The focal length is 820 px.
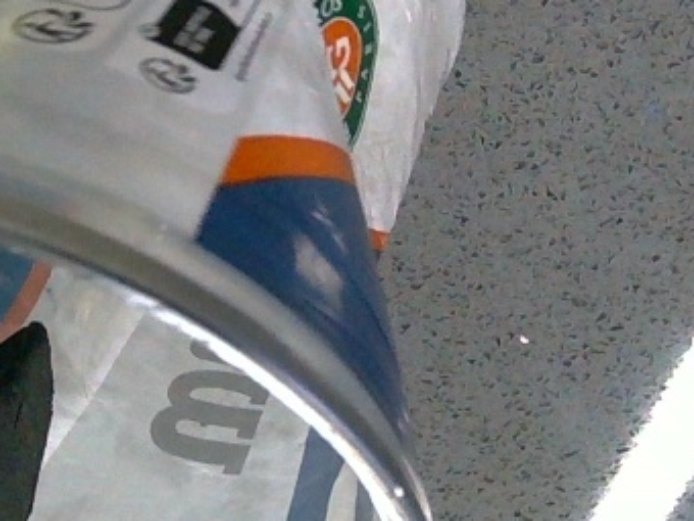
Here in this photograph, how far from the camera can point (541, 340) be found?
28.3 cm

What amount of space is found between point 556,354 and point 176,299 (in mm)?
234

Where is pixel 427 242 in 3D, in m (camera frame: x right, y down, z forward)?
(0.027, -0.007, 0.275)

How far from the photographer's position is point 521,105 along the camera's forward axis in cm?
25.3

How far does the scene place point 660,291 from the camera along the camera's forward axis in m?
0.271

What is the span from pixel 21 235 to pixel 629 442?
0.876 ft

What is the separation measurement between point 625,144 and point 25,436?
0.210 m

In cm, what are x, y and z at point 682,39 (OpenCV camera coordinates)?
(9.9, -6.5, 24.0)

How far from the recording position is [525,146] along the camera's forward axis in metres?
0.258

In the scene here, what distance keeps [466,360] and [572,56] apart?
0.358ft

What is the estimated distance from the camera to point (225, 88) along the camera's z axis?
0.084 meters

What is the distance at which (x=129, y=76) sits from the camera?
7.8cm

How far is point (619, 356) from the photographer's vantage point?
0.282 m

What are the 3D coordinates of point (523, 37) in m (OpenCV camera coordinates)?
(0.053, -0.068, 0.245)

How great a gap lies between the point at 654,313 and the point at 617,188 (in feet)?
0.148

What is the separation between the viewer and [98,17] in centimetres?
8.2

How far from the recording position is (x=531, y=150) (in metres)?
0.258
